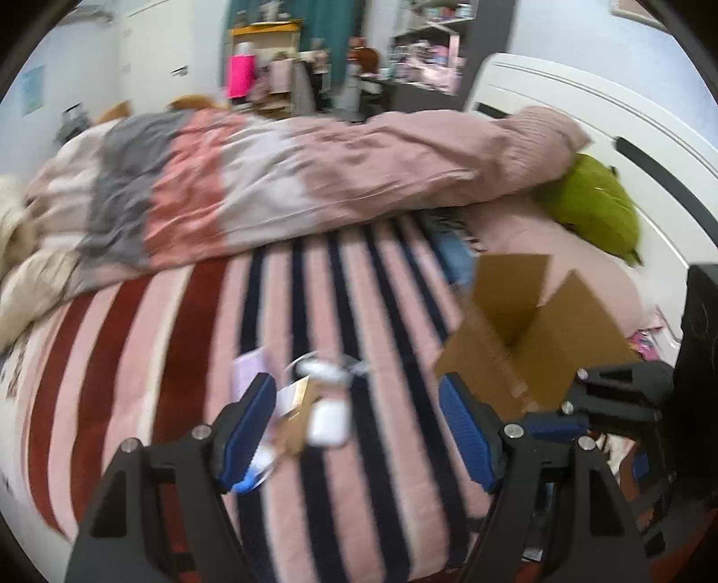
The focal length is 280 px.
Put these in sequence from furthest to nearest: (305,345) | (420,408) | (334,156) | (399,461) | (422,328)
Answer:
(334,156)
(422,328)
(305,345)
(420,408)
(399,461)

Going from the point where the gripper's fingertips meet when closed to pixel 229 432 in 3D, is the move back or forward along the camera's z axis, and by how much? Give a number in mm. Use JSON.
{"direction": "back", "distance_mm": 55}

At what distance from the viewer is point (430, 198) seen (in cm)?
53.6

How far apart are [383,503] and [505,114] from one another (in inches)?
53.42

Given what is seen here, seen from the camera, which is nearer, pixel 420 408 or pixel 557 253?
pixel 420 408

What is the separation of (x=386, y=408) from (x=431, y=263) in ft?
0.976

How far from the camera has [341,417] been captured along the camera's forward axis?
279 mm

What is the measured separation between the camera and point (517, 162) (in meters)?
0.462

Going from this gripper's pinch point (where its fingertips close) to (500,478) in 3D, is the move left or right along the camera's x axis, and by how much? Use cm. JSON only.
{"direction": "right", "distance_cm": 4.1}

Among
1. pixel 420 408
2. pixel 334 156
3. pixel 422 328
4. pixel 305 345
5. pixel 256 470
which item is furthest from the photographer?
pixel 334 156

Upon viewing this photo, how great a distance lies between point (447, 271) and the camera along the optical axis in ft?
1.608

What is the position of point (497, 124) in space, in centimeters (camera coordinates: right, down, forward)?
(33.3, -42.7, 48.9)

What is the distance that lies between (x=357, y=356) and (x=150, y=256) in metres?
0.403

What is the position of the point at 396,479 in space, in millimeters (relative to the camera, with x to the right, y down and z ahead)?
(40, 187, 248)

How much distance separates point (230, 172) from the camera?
41.8cm

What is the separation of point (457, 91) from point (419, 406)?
4.947 feet

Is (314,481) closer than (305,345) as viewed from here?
Yes

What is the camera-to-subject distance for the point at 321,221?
46.4cm

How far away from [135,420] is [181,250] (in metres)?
0.296

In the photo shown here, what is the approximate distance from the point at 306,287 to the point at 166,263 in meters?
0.264

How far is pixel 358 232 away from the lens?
539 mm

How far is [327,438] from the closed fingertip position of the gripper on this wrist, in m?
0.173

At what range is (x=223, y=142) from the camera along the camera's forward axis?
0.438 meters

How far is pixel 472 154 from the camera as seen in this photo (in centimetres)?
42.4

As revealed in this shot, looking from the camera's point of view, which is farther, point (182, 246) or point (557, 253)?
point (557, 253)

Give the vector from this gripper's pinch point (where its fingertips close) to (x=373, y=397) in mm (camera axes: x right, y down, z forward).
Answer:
(18, 76, 183)

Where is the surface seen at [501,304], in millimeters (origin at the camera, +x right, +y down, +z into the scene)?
(162, 1, 281)
